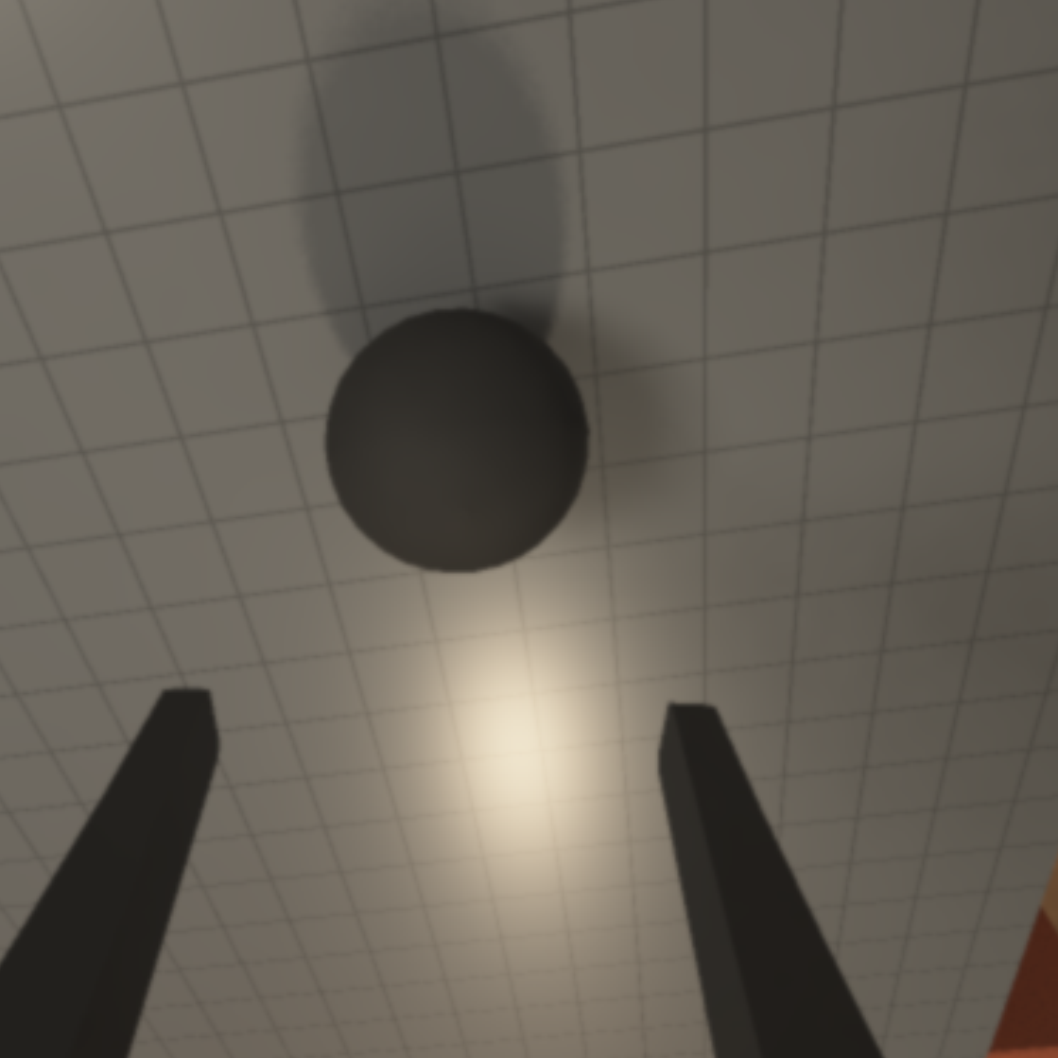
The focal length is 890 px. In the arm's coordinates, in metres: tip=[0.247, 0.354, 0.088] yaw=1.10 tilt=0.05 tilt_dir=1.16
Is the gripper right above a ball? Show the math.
Ball: pixel (458, 441)
Where the gripper would land: (435, 503)
Gap right in the image ≈ 0.004 m
Gap up in the image ≈ 0.011 m
Image right, in the arm's axes = (cos(yaw), sin(yaw)) = (cos(1.10), sin(1.10)) = (0.454, 0.891)
Image up, in the arm's axes = (-sin(yaw), cos(yaw)) = (-0.891, 0.454)
Move = gap right · image right + gap up · image up = 0.004 · (0.454, 0.891) + 0.011 · (-0.891, 0.454) = (-0.008, 0.009) m
New position = tip + move = (0.247, 0.354) + (-0.008, 0.009) = (0.239, 0.363) m
Length of the move = √((-0.008)² + 0.009²) = 0.012 m
Lined up (within 0.02 m)? 0.012 < 0.02, so yes
